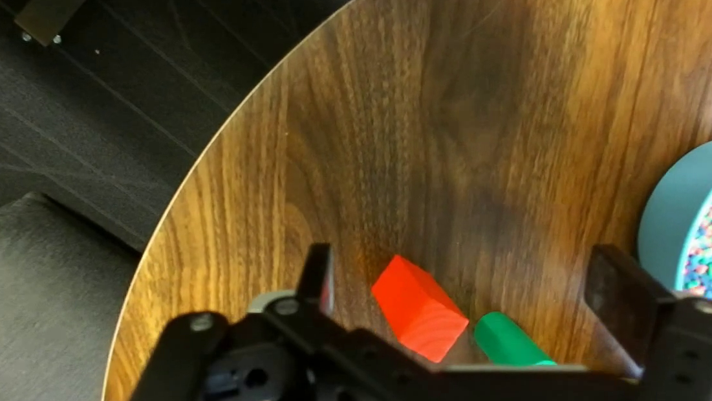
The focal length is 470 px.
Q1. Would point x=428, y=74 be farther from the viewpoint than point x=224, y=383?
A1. yes

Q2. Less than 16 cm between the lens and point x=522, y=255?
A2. no

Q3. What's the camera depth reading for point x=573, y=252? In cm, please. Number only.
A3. 33.3

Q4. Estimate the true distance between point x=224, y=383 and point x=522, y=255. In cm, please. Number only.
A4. 26.1

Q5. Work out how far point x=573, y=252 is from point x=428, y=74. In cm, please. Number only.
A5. 16.8

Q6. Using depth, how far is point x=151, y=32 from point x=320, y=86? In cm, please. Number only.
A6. 110.8

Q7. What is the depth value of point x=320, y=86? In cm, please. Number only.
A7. 26.2

